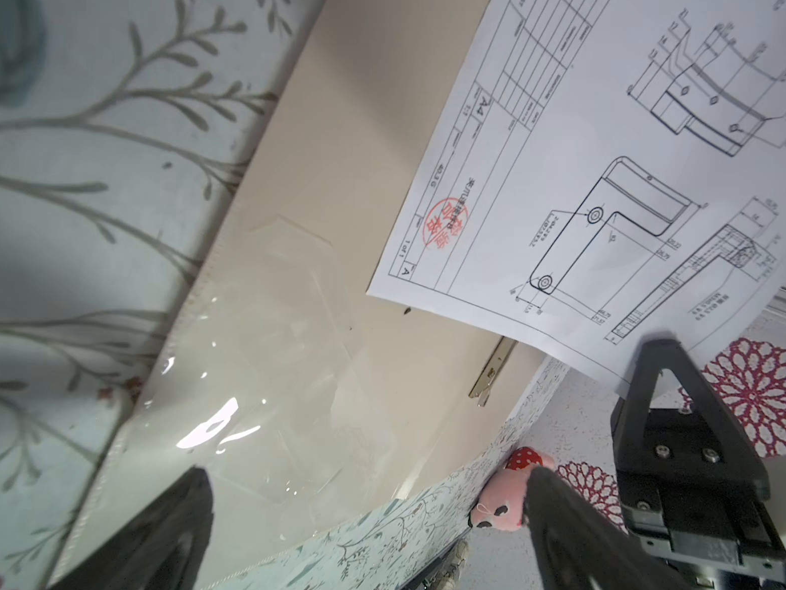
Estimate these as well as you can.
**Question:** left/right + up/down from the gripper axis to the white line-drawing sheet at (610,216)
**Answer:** 126 millimeters to the right, 43 millimeters up

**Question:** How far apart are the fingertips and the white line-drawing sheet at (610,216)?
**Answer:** 173 millimeters

